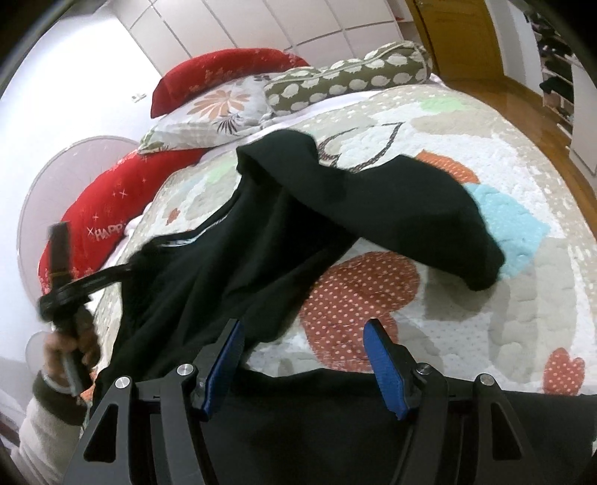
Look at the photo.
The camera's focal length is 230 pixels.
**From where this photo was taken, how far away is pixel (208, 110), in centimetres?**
50.1 centimetres

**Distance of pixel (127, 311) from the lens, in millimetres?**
237 millimetres

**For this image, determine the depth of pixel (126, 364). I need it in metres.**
0.175 metres

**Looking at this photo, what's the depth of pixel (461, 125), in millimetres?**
197 millimetres

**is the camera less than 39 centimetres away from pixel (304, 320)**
Yes

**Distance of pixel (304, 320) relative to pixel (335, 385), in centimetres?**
5.8 centimetres

